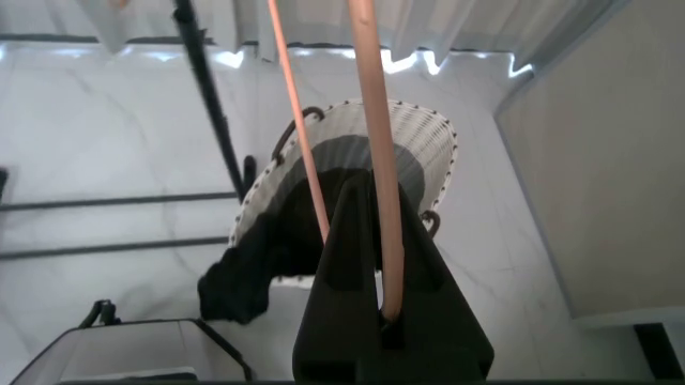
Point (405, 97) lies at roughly 1333 millimetres from the camera.
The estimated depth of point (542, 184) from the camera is 1173 millimetres.
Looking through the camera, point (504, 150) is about 1315 millimetres away.
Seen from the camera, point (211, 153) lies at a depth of 1128 millimetres.
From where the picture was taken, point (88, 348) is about 624 millimetres away.
